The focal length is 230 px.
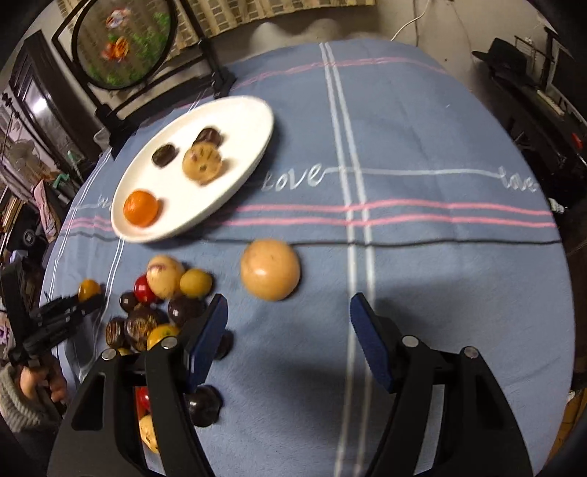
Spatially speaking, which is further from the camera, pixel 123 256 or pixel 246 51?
pixel 246 51

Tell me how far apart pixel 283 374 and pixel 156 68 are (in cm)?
57.6

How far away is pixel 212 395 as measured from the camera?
0.130 metres

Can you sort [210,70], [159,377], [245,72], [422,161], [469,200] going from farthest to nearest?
[245,72], [210,70], [422,161], [469,200], [159,377]

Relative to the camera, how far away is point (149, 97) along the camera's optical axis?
91.1cm

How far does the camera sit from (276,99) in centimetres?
29.8

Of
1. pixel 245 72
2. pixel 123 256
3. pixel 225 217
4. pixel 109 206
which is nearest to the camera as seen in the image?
pixel 225 217

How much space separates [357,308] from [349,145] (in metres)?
0.168

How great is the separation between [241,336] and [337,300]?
7.8 cm

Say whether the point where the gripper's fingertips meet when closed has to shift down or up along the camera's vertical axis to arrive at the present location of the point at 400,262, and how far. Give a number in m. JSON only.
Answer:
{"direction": "up", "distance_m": 0.020}

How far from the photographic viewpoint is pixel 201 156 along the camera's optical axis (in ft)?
0.694

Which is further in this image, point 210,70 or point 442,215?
point 210,70

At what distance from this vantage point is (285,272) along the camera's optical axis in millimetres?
150

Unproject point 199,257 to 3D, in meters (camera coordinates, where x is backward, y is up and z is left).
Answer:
(-0.205, -0.017, 0.089)

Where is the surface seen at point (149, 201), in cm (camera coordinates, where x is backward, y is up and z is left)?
(-22.5, 4.5, 16.6)

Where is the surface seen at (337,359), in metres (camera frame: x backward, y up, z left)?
(-0.135, -0.081, -0.032)

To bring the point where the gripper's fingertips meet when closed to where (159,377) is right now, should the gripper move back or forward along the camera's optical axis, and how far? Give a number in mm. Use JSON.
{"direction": "back", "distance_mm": 76}

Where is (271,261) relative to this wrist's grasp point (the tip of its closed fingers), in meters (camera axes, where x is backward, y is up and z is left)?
(-0.022, 0.022, 0.014)

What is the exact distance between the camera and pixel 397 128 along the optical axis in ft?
0.668

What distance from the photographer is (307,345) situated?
144mm

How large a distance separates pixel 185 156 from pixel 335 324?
8.57 inches

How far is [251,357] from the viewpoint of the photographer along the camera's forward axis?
0.488ft

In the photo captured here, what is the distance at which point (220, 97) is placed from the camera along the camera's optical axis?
1.175 feet

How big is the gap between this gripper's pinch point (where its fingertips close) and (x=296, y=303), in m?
0.032

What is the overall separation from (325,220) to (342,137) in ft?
0.342

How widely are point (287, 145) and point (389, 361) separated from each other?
232 millimetres
